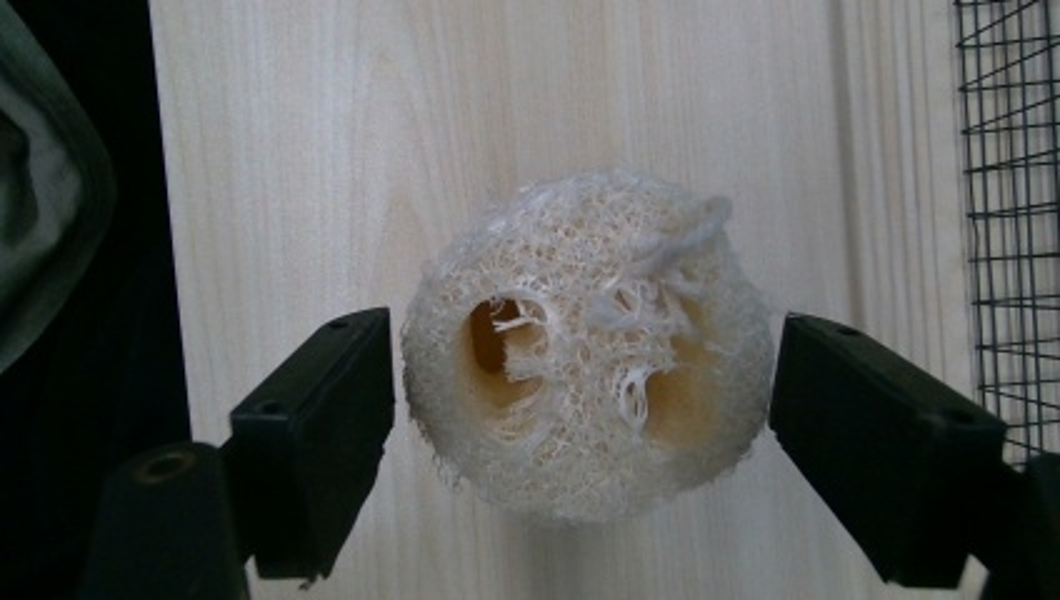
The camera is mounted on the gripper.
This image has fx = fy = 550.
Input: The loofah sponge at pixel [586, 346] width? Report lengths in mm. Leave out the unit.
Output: 60
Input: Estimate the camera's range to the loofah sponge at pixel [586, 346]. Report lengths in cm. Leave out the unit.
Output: 8.9
